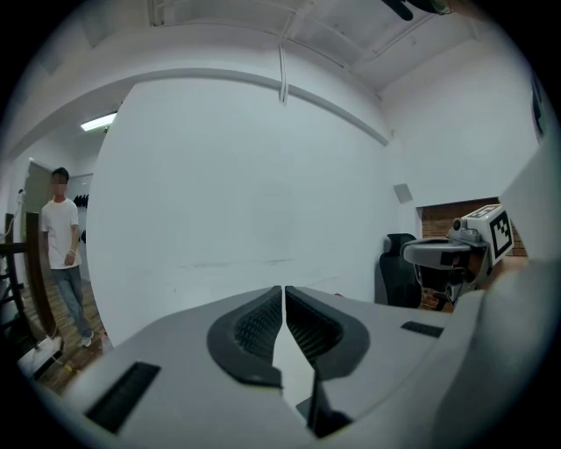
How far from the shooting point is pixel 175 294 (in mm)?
420

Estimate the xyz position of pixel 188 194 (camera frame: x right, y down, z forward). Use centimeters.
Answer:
(-37.5, -12.1, 46.5)

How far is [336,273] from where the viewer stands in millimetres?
709

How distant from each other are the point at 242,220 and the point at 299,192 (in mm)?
310

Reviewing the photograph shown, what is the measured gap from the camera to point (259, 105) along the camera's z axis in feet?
1.960

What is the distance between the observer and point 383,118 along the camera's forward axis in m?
1.091

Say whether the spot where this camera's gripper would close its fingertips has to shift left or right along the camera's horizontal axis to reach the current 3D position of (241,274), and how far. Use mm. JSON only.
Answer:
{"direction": "left", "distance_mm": 174}

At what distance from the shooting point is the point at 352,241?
0.769 metres

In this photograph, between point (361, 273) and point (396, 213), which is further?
point (396, 213)

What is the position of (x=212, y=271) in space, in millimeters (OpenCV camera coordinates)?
(-276, 192, 485)

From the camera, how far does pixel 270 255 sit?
1.890 feet

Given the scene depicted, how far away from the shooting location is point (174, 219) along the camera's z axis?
442mm

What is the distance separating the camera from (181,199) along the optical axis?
1.492ft

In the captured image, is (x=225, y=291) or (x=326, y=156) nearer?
(x=225, y=291)

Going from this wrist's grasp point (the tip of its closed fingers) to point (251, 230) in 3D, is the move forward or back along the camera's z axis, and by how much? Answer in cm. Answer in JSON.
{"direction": "forward", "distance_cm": 44.2}

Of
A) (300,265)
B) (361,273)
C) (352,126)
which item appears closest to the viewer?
(300,265)

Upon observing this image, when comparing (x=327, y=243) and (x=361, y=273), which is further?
(x=361, y=273)

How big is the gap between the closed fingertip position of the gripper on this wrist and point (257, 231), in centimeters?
46.5

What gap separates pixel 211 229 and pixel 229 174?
0.806 ft

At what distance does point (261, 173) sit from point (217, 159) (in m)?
0.205

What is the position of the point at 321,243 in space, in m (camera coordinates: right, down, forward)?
(0.213, 0.102, 0.677)

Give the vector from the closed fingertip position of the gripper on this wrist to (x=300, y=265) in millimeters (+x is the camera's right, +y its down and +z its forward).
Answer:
(87, 148, 517)

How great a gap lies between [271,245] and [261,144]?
19.26 inches

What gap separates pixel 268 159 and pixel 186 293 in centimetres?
70.0

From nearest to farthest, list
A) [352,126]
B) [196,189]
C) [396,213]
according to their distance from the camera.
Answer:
[196,189] → [352,126] → [396,213]

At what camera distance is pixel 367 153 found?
0.917 meters

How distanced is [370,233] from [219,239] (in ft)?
3.120
